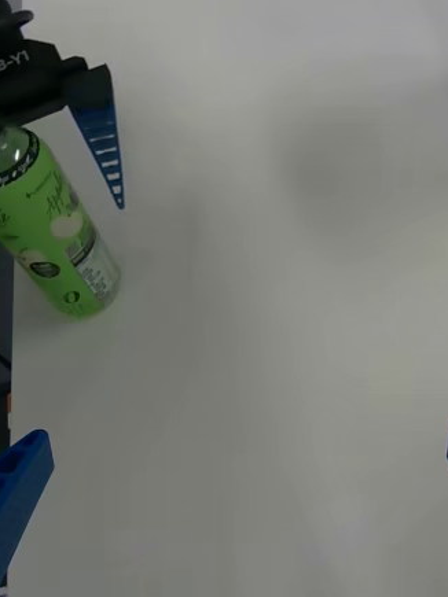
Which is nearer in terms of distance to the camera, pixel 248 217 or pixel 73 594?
pixel 73 594

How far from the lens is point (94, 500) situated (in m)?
0.365

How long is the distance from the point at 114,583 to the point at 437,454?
0.223m

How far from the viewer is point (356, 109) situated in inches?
20.48

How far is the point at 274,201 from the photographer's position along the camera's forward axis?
0.475m

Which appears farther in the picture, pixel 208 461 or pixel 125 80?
pixel 125 80

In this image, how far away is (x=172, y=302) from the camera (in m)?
0.433

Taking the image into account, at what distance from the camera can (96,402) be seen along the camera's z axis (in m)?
0.397

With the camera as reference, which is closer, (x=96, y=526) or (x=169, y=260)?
(x=96, y=526)

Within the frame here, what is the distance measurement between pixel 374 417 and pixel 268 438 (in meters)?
0.075

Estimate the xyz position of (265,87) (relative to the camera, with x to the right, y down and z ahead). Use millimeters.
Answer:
(43, -219, 551)

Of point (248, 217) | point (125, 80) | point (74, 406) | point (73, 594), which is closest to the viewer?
point (73, 594)

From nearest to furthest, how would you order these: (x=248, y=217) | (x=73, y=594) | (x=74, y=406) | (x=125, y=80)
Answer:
(x=73, y=594) < (x=74, y=406) < (x=248, y=217) < (x=125, y=80)

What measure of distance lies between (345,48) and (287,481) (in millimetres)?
449

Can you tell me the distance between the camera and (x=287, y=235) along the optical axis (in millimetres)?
456

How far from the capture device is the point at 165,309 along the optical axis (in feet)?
1.415

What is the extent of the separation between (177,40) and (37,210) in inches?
14.81

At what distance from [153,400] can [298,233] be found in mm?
182

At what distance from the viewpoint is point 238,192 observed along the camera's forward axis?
0.483 meters

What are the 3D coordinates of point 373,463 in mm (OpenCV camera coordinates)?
(100, 110, 359)

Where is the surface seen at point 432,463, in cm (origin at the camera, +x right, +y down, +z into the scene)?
(13.9, 11.0, 35.5)

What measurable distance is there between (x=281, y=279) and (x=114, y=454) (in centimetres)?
18.2

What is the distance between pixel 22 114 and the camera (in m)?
0.301
